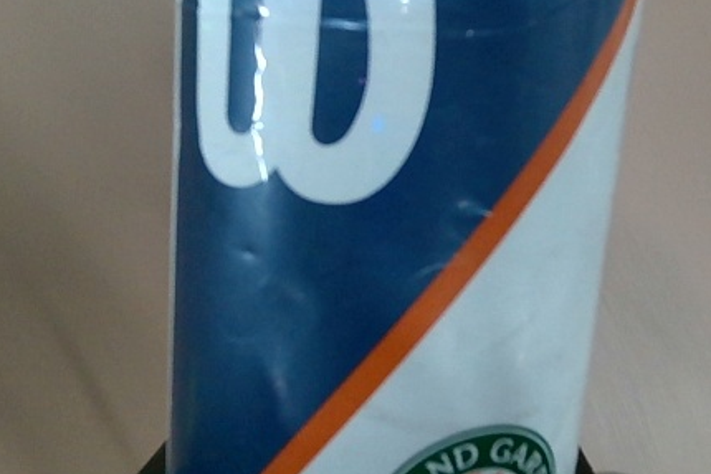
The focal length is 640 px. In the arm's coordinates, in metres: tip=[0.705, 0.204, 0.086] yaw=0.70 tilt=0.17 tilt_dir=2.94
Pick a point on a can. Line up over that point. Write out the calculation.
Can: at (399, 194)
Spot straight below the gripper: (409, 354)
Offset right in the picture ≈ 0.017 m
Offset up in the picture ≈ 0.059 m
Picture right, in the arm's axes = (cos(yaw), sin(yaw)) = (cos(0.70), sin(0.70)) = (0.765, 0.644)
Picture up, in the arm's axes = (-sin(yaw), cos(yaw)) = (-0.644, 0.765)
Move = offset right × picture right + offset up × picture up = 0.017 × (0.765, 0.644) + 0.059 × (-0.644, 0.765) = (-0.025, 0.056) m
Target = tip + move = (0.705, 0.204) + (-0.025, 0.056) = (0.680, 0.260) m
Length of the move = √((-0.025)² + 0.056²) = 0.061 m
Lined up already (within 0.02 m)? 0.061 ≥ 0.02, so no
